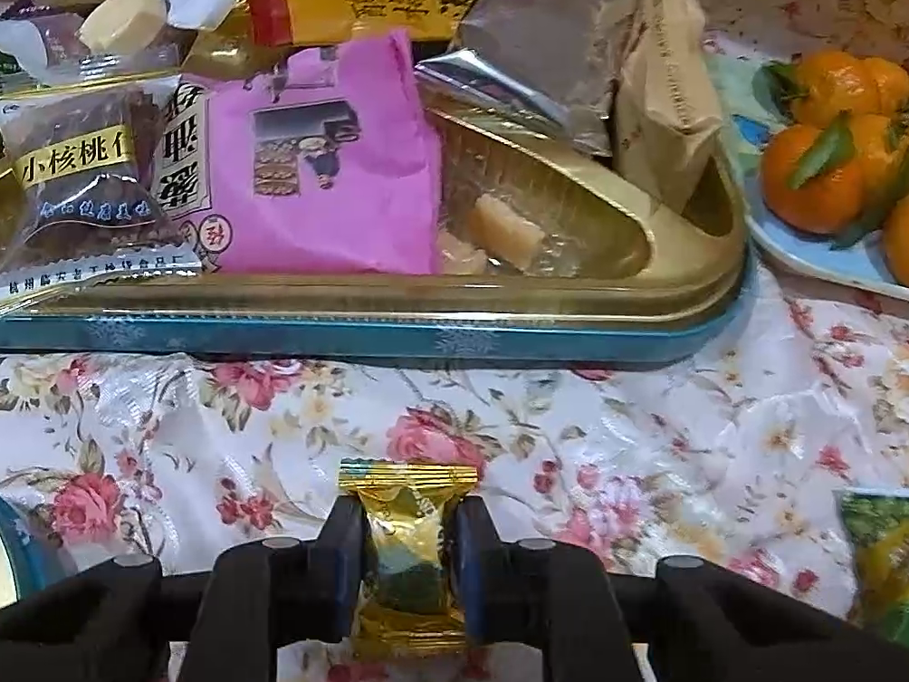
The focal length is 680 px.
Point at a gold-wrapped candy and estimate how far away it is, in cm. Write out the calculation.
Location: (409, 613)
Edges: (398, 654), (409, 464)
Span in pixels = sqrt((409 - 398)^2 + (654 - 464)^2) = 190 px
Actual span: about 4.4 cm
Depth = focal length * actual span / span in pixels = 680 * 4.4 / 190 = 15.7 cm
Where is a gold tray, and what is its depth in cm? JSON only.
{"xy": [651, 270], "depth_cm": 18.2}
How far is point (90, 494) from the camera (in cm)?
17.7
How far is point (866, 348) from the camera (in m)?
0.199
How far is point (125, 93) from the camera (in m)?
0.180
